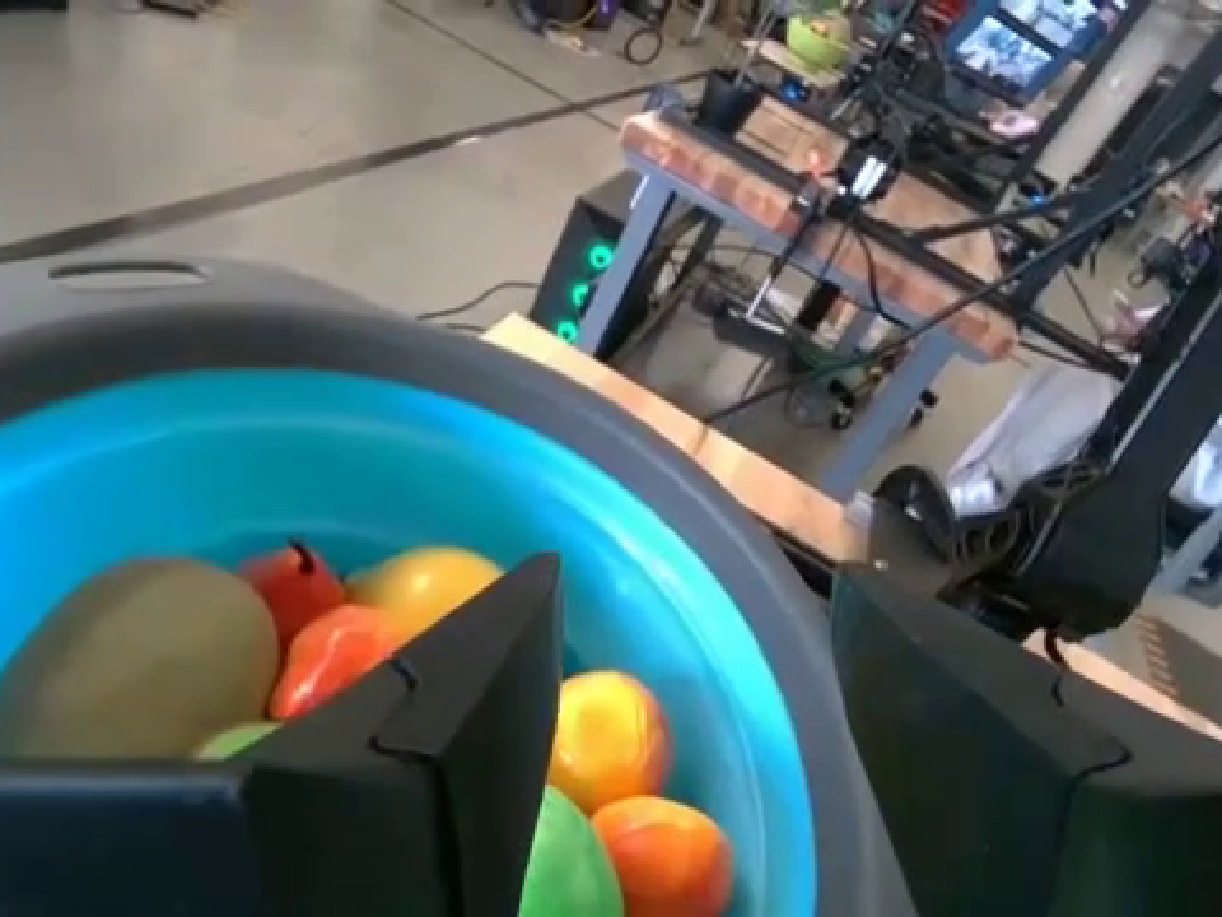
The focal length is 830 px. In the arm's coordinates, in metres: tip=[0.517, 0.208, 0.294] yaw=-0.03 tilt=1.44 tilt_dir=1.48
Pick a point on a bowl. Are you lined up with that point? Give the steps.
Bowl: at (316, 459)
Spot straight below the gripper: (548, 870)
Gap right in the image ≈ -0.070 m
Gap up in the image ≈ 0.103 m
Image right, in the arm's axes = (cos(yaw), sin(yaw)) = (cos(-0.03), sin(-0.03)) = (1.000, -0.030)
Image up, in the arm's axes = (-sin(yaw), cos(yaw)) = (0.030, 1.000)
Move = gap right · image right + gap up · image up = -0.070 · (1.000, -0.030) + 0.103 · (0.030, 1.000) = (-0.067, 0.105) m
Goal = tip + move = (0.517, 0.208) + (-0.067, 0.105) = (0.450, 0.313) m
Distance to move = √((-0.067)² + 0.105²) = 0.125 m
Lined up (within 0.02 m)? 0.125 ≥ 0.02, so no
